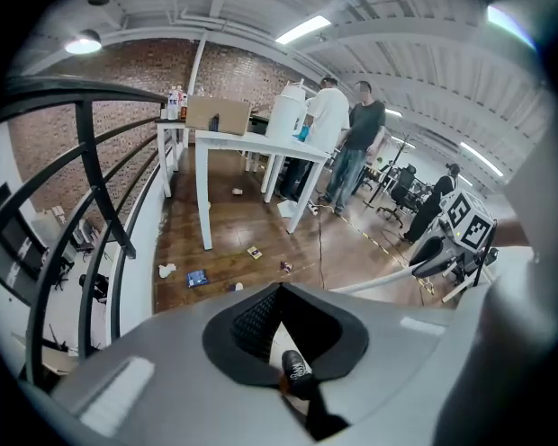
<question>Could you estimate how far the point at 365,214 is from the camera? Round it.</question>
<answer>I'd estimate 2.3 metres.</answer>
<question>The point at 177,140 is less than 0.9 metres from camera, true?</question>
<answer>no</answer>
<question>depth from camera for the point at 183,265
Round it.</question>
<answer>Around 0.8 metres.</answer>
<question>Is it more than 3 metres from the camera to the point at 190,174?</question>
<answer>no</answer>
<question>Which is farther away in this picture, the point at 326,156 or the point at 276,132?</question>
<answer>It's the point at 326,156.</answer>
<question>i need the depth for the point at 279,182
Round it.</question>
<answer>2.0 metres from the camera.</answer>
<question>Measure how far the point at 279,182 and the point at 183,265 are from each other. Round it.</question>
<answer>That's roughly 1.7 metres.</answer>
